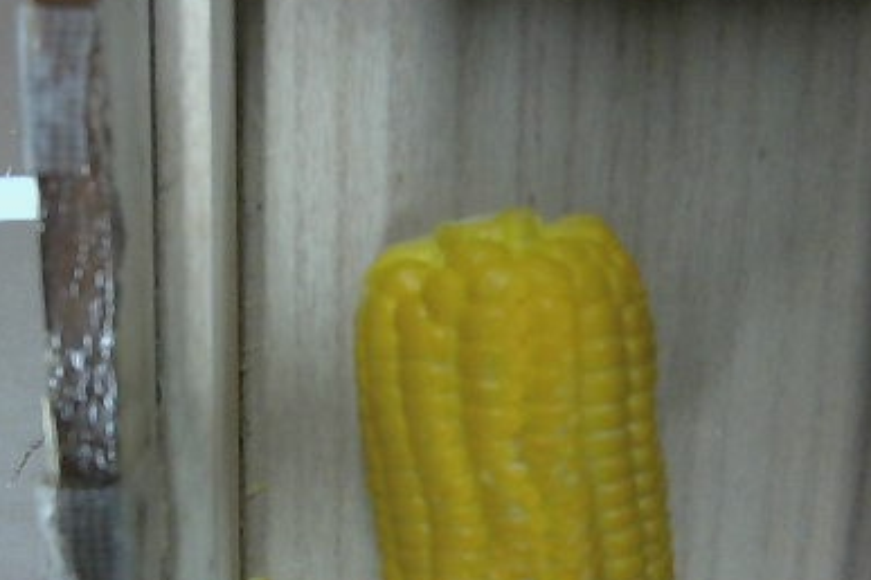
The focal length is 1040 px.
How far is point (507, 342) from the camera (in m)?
0.168
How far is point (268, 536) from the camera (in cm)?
21.5
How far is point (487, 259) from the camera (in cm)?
17.2
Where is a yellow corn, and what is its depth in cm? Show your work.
Position in the image: (507, 336)
Edges: (384, 556), (666, 531)
Apparent size = sqrt((666 - 384)^2 + (556 - 531)^2) = 283 px
Real size: about 4.8 cm
Distance = focal length * real size / apparent size = 1040 * 4.8 / 283 = 17.6 cm
